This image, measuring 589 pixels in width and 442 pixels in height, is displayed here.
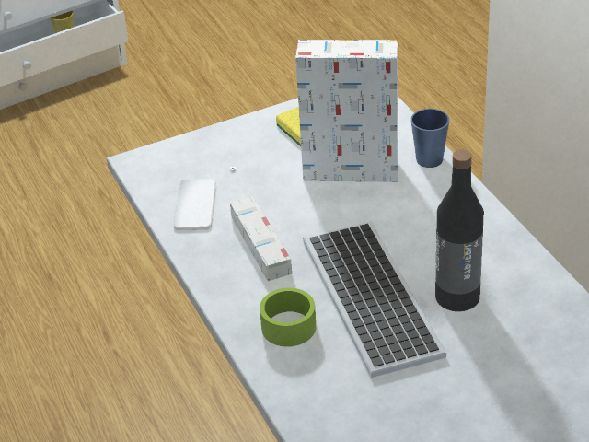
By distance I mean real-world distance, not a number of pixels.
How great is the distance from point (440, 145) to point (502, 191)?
0.600 meters

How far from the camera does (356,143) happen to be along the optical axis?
8.357 feet

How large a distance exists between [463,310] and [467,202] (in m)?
0.222

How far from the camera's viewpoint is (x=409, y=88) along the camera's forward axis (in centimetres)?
449.1

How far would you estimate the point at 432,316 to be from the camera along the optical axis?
231.4 centimetres

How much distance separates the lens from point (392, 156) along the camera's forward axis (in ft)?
8.396

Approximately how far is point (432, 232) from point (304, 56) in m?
0.390

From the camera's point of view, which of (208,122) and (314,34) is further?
(314,34)

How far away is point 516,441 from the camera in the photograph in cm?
209.4

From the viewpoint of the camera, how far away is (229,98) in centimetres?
450.0

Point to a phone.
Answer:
(195,204)

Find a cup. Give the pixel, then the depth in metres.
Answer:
(430,136), 2.569 metres

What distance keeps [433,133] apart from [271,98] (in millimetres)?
1970

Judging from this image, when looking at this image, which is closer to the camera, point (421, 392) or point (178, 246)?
point (421, 392)

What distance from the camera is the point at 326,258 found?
241.6cm

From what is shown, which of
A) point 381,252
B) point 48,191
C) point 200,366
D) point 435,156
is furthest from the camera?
point 48,191

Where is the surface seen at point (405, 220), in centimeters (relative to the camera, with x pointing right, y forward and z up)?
(20.2, 251.0, 0.1)

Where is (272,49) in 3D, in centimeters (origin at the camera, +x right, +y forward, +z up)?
(-7.4, 471.7, 58.8)

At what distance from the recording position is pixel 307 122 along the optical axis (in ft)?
8.287
